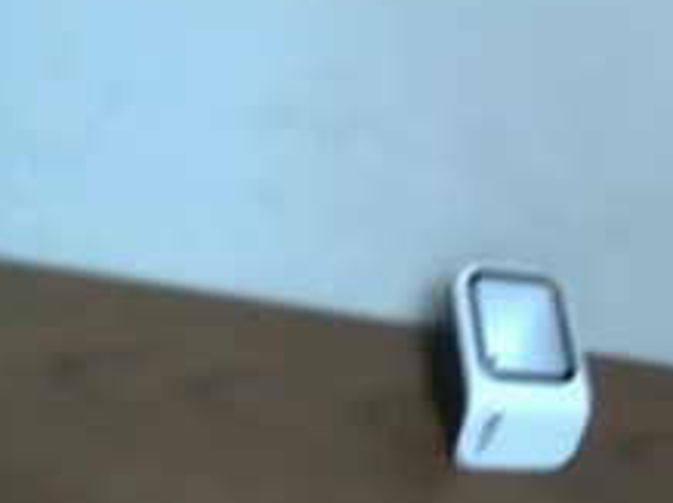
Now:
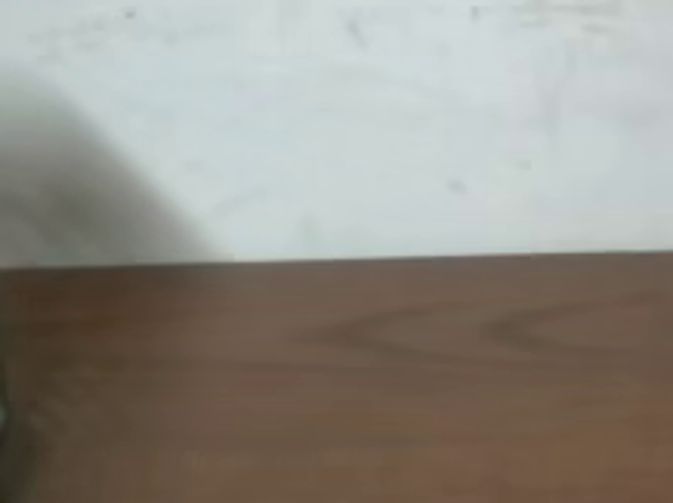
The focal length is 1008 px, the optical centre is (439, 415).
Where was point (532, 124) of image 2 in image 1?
[257, 202]
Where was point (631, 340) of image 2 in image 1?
[298, 417]
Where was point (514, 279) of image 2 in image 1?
[218, 323]
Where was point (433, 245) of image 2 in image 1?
[156, 272]
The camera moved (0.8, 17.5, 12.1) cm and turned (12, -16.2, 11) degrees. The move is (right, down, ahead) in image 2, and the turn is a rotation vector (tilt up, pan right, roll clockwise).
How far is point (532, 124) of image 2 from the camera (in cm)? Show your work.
In image 1: (257, 202)
Lens distortion: small
Without the rotation = (257, 202) rotated by (-12, 16.2, -11) degrees = (528, 428)
Shift in y = 428 − 124 = 304 px
Pixels from centre = 428 − 415 = 13 px
Depth = (focal length × move down − pixels from centre × move ahead) / shift = (1008 × 17.5 − 13 × 12.1) / 304 = (17640 − 157.3) / 304 = 17482.7 / 304 = 57.5 cm
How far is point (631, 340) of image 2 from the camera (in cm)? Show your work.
In image 1: (298, 417)
Lens distortion: small
Without the rotation = (298, 417) rotated by (-12, 16.2, -11) degrees = (608, 631)
Shift in y = 631 − 340 = 291 px
Pixels from centre = 631 − 415 = 216 px
Depth = (focal length × move down − pixels from centre × move ahead) / shift = (1008 × 17.5 − 216 × 12.1) / 291 = (17640 − 2613.6) / 291 = 15026.4 / 291 = 51.6 cm
